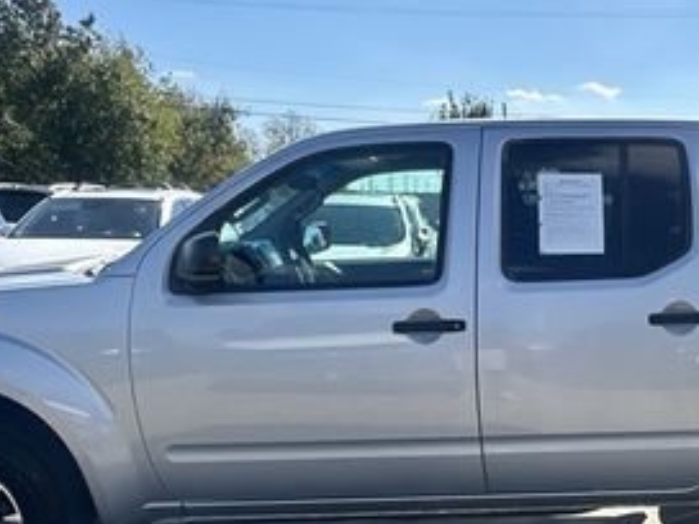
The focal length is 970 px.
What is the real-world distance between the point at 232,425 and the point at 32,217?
816cm

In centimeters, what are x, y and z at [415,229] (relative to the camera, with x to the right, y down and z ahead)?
(27, -13, 388)

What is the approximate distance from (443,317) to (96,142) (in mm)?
24036

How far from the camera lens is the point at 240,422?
12.6 feet

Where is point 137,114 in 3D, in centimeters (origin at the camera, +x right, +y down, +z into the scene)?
(-541, -379, 2694)

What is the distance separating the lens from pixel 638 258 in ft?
12.1

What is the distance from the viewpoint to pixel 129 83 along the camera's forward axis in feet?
88.7

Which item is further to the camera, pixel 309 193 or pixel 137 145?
pixel 137 145

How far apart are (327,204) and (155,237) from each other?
0.68 metres

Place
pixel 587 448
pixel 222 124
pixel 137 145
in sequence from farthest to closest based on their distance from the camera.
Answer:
pixel 222 124
pixel 137 145
pixel 587 448

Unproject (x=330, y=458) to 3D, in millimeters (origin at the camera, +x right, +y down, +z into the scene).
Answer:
(-73, 775, 3809)

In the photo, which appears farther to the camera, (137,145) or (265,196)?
(137,145)

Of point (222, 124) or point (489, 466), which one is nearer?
point (489, 466)

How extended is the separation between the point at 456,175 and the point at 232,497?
156 cm

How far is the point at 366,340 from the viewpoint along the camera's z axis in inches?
146

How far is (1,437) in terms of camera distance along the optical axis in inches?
155

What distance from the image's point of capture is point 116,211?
36.9ft

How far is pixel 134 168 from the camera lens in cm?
2722

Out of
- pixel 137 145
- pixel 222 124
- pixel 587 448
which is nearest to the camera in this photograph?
pixel 587 448

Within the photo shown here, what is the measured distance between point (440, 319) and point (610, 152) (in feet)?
3.19

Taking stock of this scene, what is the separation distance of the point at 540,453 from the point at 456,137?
51.4 inches

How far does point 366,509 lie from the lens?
152 inches

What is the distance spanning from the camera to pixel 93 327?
3900 mm
